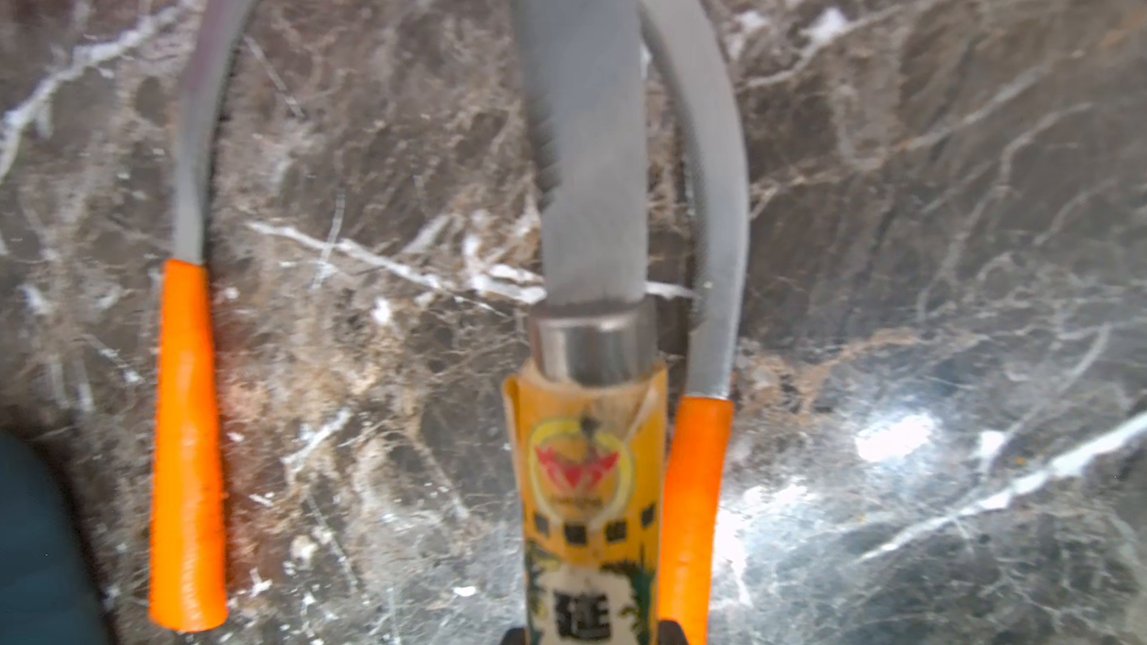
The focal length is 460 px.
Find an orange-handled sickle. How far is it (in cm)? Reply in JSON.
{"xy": [187, 530], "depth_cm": 18.9}
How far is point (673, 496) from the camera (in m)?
0.141
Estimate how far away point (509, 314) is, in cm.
15.3
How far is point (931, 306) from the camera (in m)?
0.123
